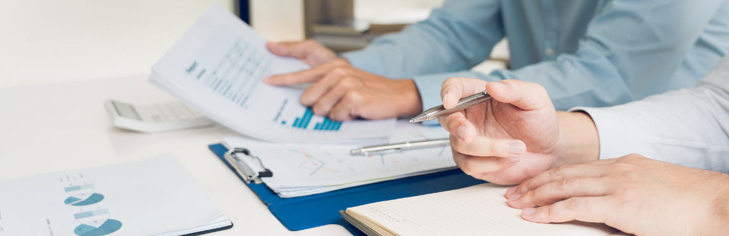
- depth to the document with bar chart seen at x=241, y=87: 0.76 m
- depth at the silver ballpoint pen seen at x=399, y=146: 0.68 m
